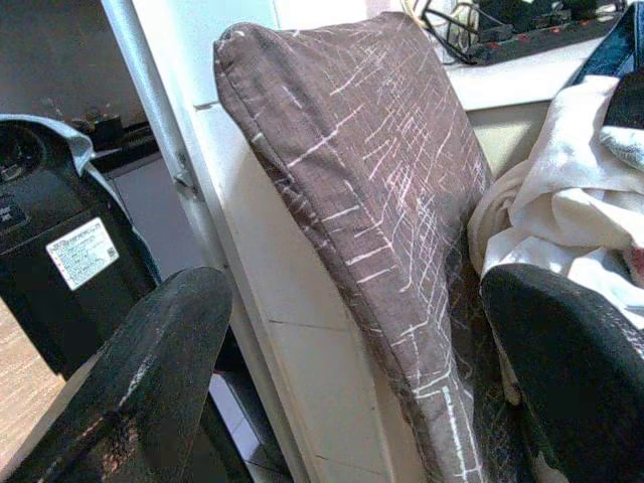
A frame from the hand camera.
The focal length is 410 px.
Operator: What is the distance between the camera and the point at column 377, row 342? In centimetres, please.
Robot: 29.0
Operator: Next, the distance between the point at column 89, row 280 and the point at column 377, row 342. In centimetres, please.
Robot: 26.5
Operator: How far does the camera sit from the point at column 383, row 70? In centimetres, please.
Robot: 35.7
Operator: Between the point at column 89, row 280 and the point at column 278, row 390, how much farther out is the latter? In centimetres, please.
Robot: 23.1
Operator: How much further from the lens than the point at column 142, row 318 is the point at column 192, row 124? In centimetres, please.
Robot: 35.0
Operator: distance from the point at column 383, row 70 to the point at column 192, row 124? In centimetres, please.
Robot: 20.0
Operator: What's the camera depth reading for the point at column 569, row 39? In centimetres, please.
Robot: 58.1
